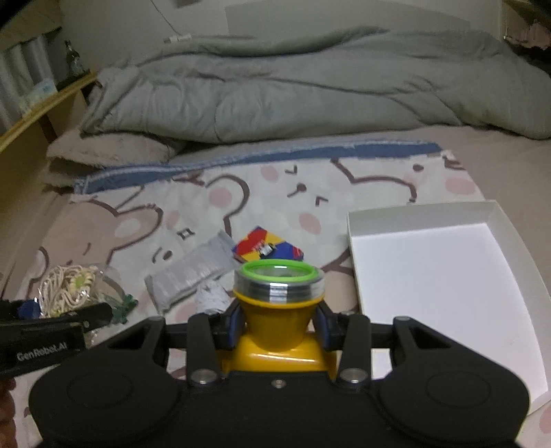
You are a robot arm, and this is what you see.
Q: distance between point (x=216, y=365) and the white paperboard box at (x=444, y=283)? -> 34.0 centimetres
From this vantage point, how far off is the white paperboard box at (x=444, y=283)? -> 29.6 centimetres
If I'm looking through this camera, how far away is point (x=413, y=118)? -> 58.7 centimetres
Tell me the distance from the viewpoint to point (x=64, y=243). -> 43.4 centimetres
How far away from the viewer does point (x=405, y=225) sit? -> 35.7 centimetres
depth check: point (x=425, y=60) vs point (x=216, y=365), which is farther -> Point (x=425, y=60)
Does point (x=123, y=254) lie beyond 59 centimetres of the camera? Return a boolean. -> False
